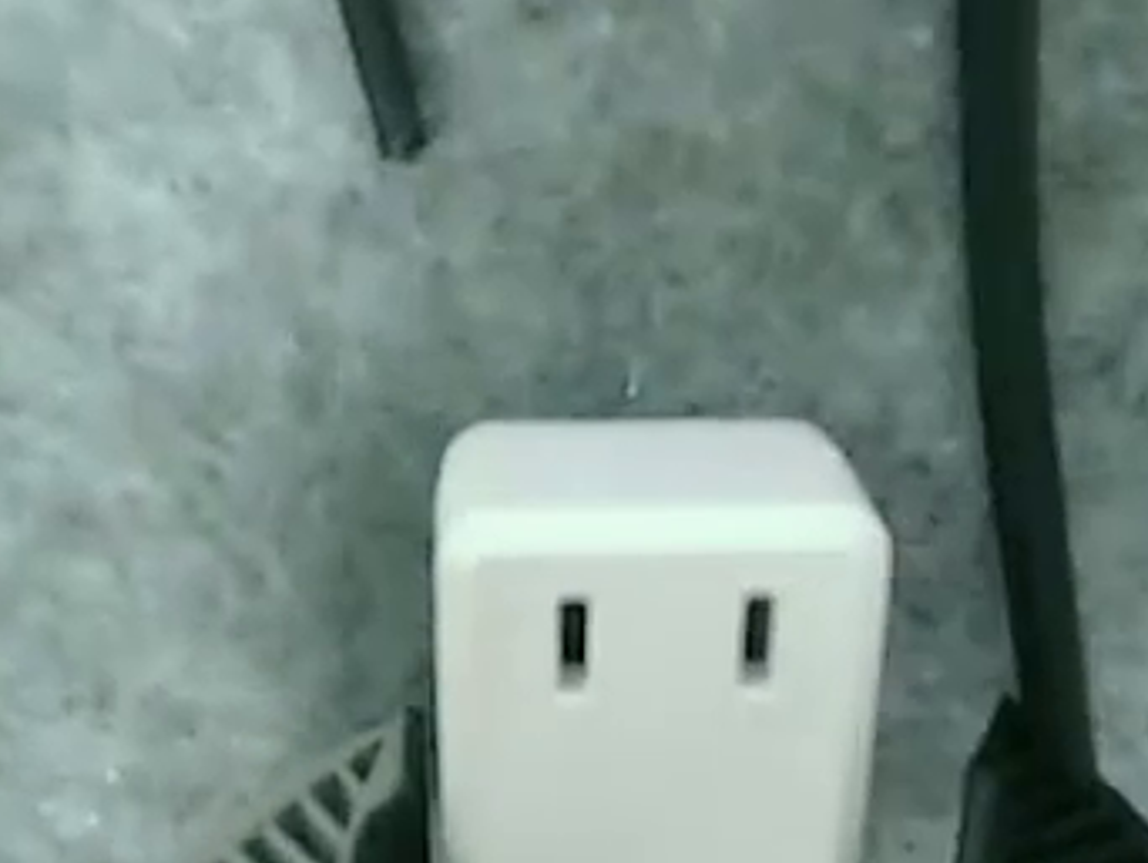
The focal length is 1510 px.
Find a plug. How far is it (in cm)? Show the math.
Location: (659, 592)
Opposite edges: (441, 772), (867, 772)
Span in the image = 867 − 441 = 426 px
Actual span ≈ 2.9 cm
Distance = focal length × actual span ÷ span in the image = 1510 × 2.9 ÷ 426 = 10.3 cm
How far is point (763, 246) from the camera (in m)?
0.11
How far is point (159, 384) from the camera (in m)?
0.11
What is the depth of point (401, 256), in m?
0.11
